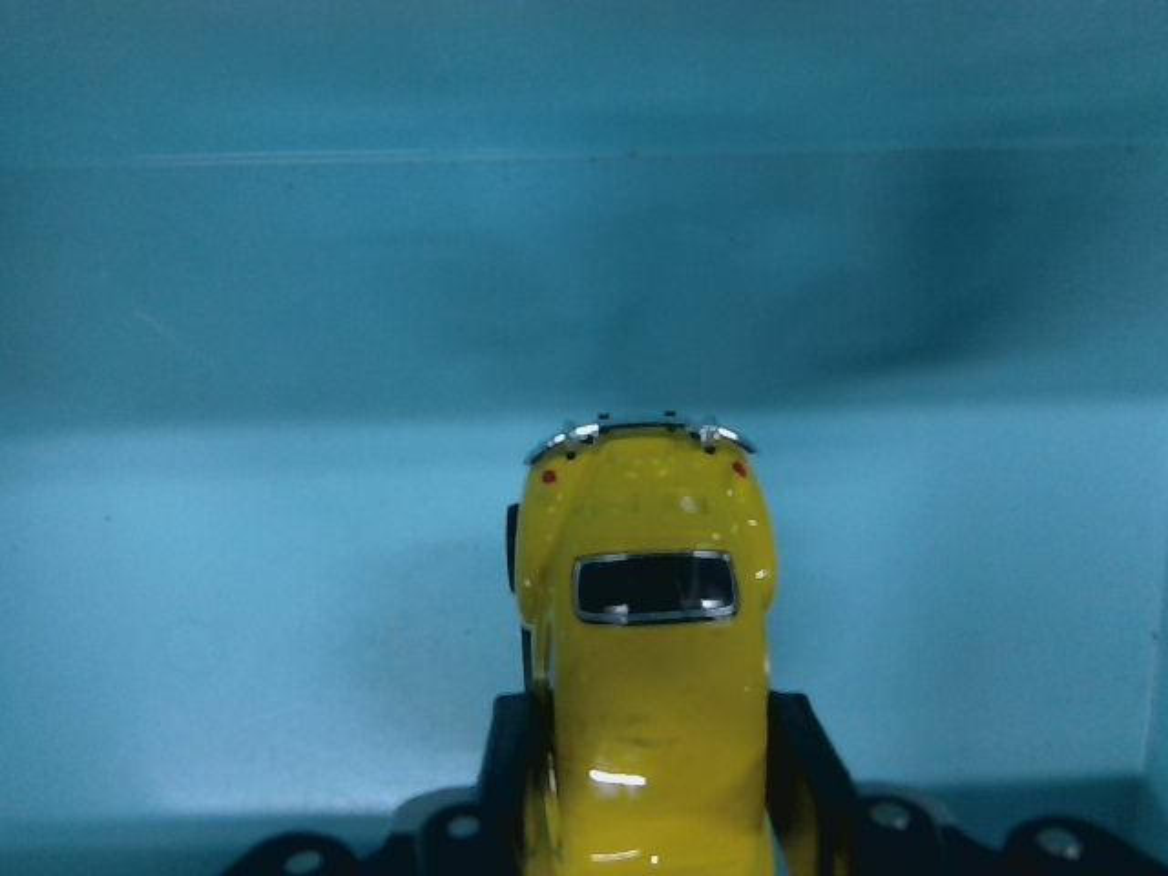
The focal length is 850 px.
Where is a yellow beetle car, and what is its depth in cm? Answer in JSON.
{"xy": [643, 542], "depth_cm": 14.1}
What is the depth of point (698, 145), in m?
0.179
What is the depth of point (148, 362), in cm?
18.4
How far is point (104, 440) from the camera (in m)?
0.189
